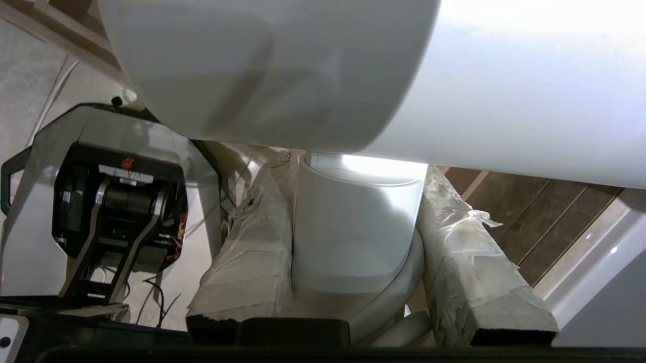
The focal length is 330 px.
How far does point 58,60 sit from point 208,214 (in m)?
0.573

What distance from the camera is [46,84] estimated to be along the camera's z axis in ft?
2.908

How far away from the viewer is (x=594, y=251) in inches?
24.46

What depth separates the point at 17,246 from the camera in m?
0.819

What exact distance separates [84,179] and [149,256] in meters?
0.276

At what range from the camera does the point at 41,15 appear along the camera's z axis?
539 mm

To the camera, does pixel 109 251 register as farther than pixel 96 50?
Yes

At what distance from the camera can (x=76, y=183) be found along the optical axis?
32.18 inches

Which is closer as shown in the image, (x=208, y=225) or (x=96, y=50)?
(x=96, y=50)

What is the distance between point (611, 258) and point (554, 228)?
0.336 feet

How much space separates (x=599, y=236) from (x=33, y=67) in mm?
1392

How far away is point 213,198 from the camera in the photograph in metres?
0.892

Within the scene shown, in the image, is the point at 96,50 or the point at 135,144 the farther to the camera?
the point at 135,144

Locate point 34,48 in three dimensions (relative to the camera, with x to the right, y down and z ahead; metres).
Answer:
(-0.768, -0.358, 0.856)

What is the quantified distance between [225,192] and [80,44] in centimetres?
49.0

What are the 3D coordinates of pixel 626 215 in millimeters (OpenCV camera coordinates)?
(557, 58, 598)

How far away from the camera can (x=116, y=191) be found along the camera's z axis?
842mm

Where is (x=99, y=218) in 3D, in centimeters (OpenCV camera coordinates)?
(-61.0, 9.3, 87.8)

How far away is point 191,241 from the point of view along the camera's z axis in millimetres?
965

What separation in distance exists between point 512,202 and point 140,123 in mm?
904

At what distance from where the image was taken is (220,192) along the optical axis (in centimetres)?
92.0
